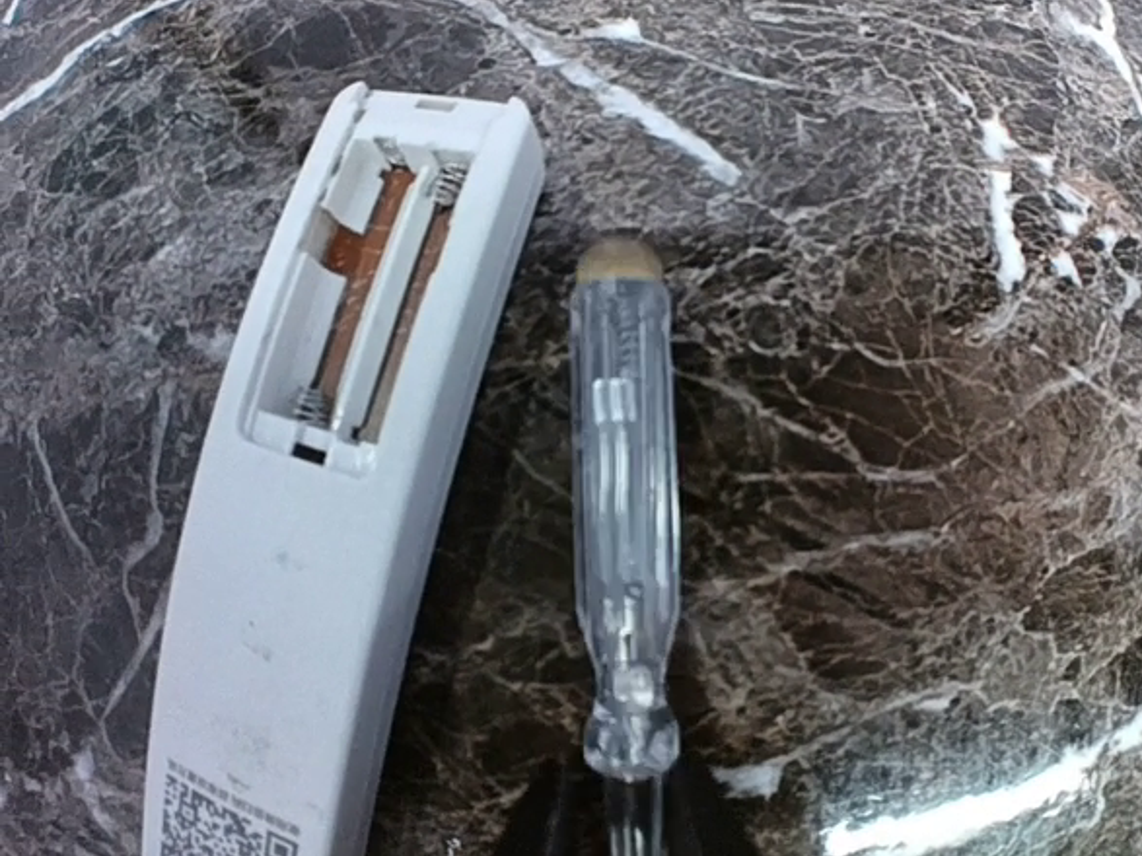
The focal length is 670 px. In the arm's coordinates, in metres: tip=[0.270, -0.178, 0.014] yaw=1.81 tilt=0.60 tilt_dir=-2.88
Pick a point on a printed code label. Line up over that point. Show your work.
Printed code label: pixel (214, 835)
Going straight down, the gripper lands at: (622, 779)
Offset right in the picture ≈ -0.063 m
Offset up in the picture ≈ -0.012 m
Picture right, in the arm's axes = (cos(yaw), sin(yaw)) = (cos(1.81), sin(1.81)) = (-0.237, 0.972)
Picture up, in the arm's axes = (-sin(yaw), cos(yaw)) = (-0.972, -0.237)
Move = offset right × picture right + offset up × picture up = -0.063 × (-0.237, 0.972) + (-0.012) × (-0.972, -0.237) = (0.027, -0.058) m
Goal = tip + move = (0.270, -0.178) + (0.027, -0.058) = (0.297, -0.236) m
Length of the move = √(0.027² + (-0.058)²) = 0.064 m
Lined up to begin with (within 0.02 m)? 0.064 ≥ 0.02, so no
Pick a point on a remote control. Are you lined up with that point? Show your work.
Remote control: pixel (323, 582)
Going straight down, the gripper lands at: (622, 779)
Offset right in the picture ≈ -0.040 m
Offset up in the picture ≈ 0.031 m
Picture right, in the arm's axes = (cos(yaw), sin(yaw)) = (cos(1.81), sin(1.81)) = (-0.237, 0.972)
Picture up, in the arm's axes = (-sin(yaw), cos(yaw)) = (-0.972, -0.237)
Move = offset right × picture right + offset up × picture up = -0.040 × (-0.237, 0.972) + 0.031 × (-0.972, -0.237) = (-0.021, -0.046) m
Goal = tip + move = (0.270, -0.178) + (-0.021, -0.046) = (0.249, -0.224) m
Length of the move = √((-0.021)² + (-0.046)²) = 0.051 m
Lined up (within 0.02 m)? 0.051 ≥ 0.02, so no
